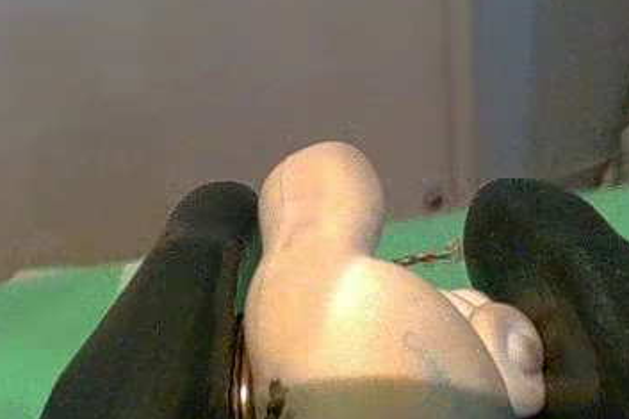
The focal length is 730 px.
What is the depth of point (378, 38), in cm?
97.0
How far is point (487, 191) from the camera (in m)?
0.099
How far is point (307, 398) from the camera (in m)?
0.062
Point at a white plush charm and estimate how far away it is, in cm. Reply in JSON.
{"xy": [405, 380], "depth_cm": 6.2}
